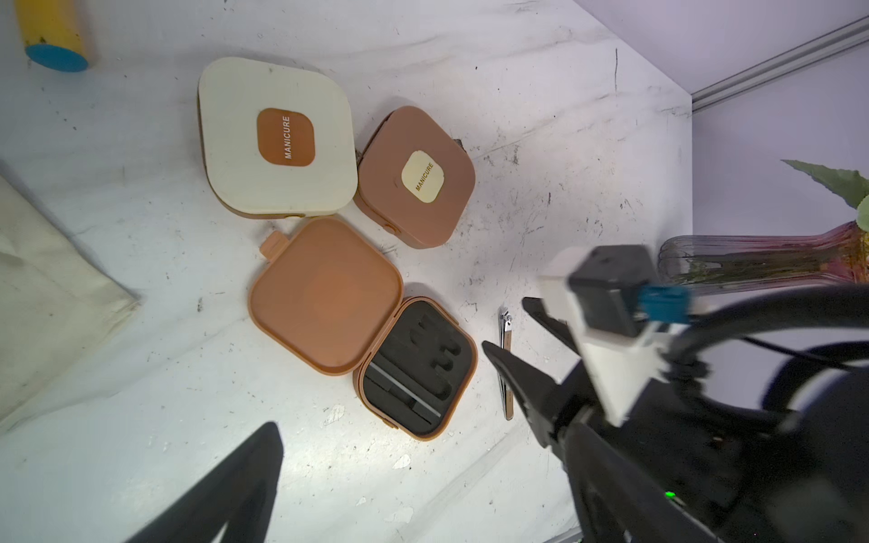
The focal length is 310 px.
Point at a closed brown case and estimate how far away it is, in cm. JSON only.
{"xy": [417, 176], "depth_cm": 28.9}
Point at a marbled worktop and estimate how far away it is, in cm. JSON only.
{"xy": [140, 188], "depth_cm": 21.2}
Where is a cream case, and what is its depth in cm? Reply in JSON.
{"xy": [278, 139], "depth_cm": 23.1}
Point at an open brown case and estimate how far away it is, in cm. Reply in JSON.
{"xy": [361, 330], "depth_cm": 27.2}
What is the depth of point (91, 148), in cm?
20.1
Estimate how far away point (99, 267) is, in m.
0.20
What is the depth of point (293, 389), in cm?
25.4
